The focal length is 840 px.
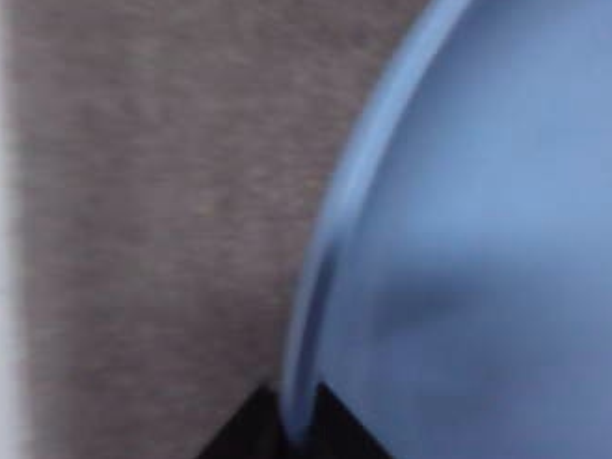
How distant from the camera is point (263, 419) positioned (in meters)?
0.109

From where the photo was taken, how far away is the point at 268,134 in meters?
0.212

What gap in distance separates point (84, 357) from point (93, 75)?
0.068 meters

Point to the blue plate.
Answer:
(609, 255)

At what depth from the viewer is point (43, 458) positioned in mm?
201

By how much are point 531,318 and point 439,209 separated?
0.101ft

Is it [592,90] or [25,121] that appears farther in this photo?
[25,121]

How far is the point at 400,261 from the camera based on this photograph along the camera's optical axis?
14.3 cm

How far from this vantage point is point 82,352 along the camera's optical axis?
203 mm

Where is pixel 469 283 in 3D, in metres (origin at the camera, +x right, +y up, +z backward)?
(0.029, -0.010, -0.150)

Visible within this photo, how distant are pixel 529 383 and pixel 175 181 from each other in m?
0.097

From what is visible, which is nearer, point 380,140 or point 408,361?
point 380,140

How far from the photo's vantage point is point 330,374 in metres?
0.138

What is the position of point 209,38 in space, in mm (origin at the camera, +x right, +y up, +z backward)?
(-24, 48, -207)

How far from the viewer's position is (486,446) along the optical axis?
6.25 inches

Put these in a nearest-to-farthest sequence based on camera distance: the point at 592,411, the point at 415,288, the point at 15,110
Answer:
the point at 415,288
the point at 592,411
the point at 15,110

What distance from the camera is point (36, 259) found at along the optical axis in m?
0.199
